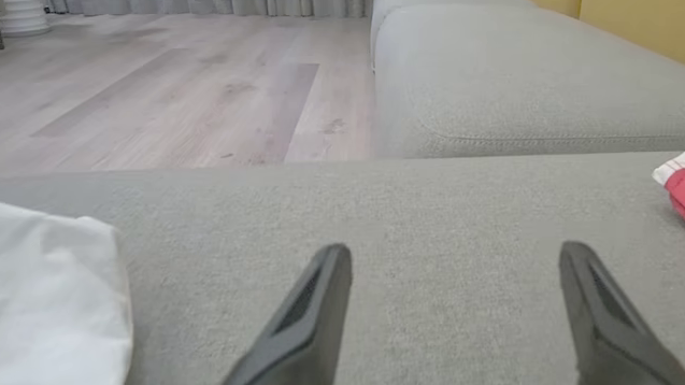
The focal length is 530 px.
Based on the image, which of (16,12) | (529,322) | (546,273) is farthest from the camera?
(16,12)

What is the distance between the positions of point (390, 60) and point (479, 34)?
0.594 feet

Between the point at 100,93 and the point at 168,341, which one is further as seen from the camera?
the point at 100,93

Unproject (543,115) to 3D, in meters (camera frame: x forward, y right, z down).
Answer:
(0.629, 0.250, -0.098)

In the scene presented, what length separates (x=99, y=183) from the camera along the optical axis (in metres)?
0.440

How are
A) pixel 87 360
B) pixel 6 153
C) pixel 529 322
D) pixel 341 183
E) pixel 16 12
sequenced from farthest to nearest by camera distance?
pixel 16 12
pixel 6 153
pixel 341 183
pixel 529 322
pixel 87 360

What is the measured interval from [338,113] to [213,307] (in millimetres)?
1555

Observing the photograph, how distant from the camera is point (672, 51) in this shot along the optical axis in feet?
3.305

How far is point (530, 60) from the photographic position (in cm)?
81.1

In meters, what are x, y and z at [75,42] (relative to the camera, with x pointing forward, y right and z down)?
(2.896, -1.282, -0.733)

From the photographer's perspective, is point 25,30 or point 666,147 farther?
point 25,30

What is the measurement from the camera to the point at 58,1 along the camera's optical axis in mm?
3718

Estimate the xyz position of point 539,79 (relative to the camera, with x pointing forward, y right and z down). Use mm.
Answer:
(714, 276, -162)

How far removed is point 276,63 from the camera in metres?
2.402

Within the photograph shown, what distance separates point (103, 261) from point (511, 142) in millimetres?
476

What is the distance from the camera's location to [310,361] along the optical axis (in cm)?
7.8

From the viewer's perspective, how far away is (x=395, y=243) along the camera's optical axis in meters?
0.309

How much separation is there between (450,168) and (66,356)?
293mm

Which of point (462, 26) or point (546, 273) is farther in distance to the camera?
point (462, 26)

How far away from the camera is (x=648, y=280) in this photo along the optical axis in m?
0.254

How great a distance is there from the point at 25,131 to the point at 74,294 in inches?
66.82

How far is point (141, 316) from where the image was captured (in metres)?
0.271

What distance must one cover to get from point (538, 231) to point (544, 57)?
2.000ft
